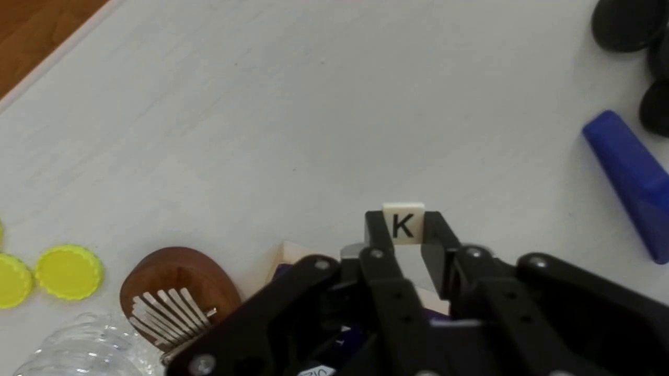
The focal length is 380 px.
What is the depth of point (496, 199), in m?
0.204
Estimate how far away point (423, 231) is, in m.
0.168
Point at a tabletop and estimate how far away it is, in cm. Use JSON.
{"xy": [292, 114], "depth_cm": 18.3}
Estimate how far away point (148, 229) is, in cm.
20.0
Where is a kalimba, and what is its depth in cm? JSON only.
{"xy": [208, 271], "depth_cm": 19.6}
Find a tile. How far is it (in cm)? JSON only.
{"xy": [411, 209], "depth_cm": 17.2}
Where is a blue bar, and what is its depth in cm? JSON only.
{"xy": [626, 183], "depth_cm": 18.9}
